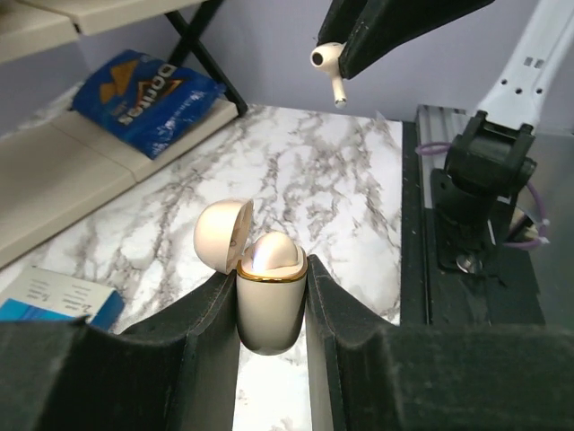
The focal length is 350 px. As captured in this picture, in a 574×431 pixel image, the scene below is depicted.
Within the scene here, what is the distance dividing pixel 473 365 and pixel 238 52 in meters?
0.77

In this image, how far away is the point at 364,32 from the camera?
15.0cm

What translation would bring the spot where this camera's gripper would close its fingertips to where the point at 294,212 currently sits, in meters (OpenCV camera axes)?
(0.014, -0.029, 0.351)

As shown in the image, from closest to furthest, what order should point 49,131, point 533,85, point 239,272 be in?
point 239,272, point 533,85, point 49,131

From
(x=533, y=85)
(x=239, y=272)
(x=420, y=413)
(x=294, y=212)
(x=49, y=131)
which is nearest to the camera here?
(x=420, y=413)

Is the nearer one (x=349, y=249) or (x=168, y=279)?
(x=168, y=279)

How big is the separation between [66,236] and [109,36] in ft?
1.65

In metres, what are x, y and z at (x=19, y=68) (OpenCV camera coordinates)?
(-0.502, -0.280, 0.646)

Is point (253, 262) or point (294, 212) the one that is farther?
point (294, 212)

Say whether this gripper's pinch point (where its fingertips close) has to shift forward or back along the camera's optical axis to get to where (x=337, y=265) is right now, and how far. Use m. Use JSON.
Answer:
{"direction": "forward", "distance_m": 0.287}

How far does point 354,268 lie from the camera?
1.420ft

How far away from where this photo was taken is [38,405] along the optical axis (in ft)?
0.11

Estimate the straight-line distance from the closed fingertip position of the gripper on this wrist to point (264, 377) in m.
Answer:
0.23

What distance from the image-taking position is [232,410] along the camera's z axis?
117mm

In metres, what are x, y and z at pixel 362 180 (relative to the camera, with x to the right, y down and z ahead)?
(0.115, -0.062, 0.552)

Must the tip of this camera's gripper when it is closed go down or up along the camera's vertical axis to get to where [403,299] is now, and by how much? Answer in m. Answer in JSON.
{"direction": "down", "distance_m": 0.073}

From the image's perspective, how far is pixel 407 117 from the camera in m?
0.72

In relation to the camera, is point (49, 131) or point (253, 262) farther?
point (49, 131)

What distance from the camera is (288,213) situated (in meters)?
0.50

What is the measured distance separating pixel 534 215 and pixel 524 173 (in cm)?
16.9

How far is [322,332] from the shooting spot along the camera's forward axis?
0.07 metres

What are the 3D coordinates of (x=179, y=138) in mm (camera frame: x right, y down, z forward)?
(-178, -132, 570)

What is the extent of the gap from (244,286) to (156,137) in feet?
1.64

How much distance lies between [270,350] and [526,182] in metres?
0.38

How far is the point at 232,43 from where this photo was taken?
27.24 inches

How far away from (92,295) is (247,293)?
33.0 cm

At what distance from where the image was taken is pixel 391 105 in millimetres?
710
